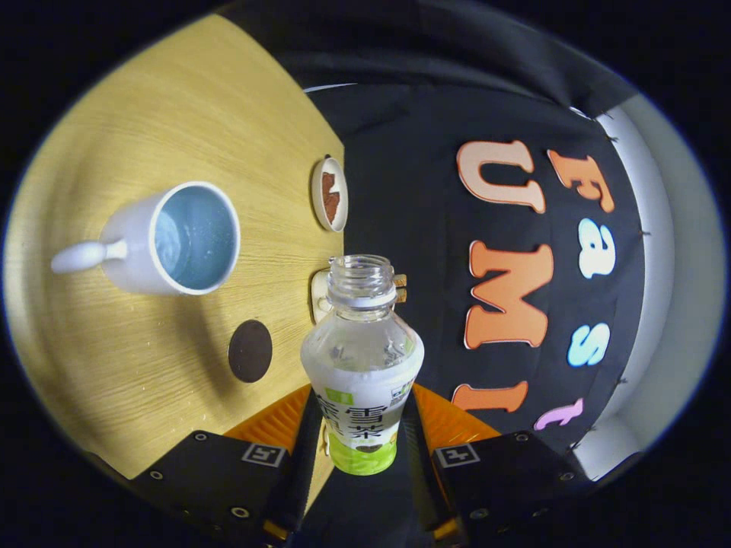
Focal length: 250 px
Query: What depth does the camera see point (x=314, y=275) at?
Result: 524 mm
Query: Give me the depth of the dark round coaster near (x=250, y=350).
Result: 305 mm
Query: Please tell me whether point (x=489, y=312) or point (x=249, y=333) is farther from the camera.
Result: point (x=489, y=312)
